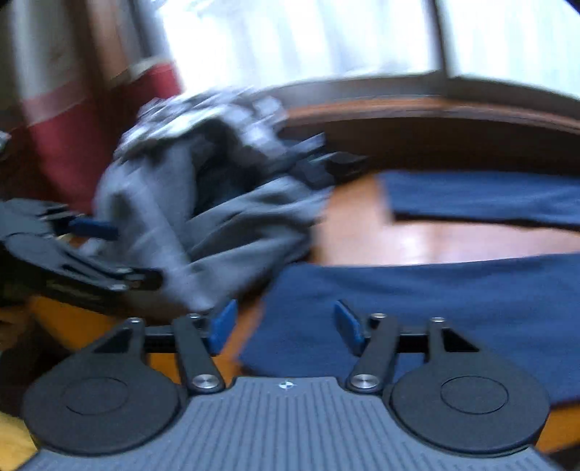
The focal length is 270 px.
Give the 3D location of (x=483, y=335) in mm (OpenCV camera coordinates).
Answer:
(148, 69, 151)

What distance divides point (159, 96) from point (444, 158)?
0.577m

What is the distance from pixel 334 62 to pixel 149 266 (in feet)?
1.818

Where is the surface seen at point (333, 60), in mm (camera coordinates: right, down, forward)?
(113, -404, 496)

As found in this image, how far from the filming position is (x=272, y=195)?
0.861 feet

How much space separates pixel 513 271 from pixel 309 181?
29.4 centimetres

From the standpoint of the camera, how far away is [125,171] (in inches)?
10.32

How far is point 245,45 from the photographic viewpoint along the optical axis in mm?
533

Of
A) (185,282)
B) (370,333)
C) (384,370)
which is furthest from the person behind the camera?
(185,282)

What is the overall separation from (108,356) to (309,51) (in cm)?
65.2

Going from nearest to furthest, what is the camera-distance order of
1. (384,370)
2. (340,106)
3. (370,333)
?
(384,370)
(370,333)
(340,106)

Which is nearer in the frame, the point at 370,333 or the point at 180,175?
the point at 370,333

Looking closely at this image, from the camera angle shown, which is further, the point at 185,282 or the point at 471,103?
the point at 471,103

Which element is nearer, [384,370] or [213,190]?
[384,370]

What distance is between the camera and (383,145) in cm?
39.6

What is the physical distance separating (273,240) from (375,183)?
201 millimetres

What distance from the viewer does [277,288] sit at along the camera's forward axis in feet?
0.771

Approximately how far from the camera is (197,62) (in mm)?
583

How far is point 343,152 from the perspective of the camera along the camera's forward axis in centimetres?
42.7

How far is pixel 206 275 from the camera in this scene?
23.3 centimetres

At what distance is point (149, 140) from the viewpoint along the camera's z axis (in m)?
0.270

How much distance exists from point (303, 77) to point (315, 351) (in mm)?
589

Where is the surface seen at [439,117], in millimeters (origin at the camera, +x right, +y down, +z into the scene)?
(242, -192, 333)
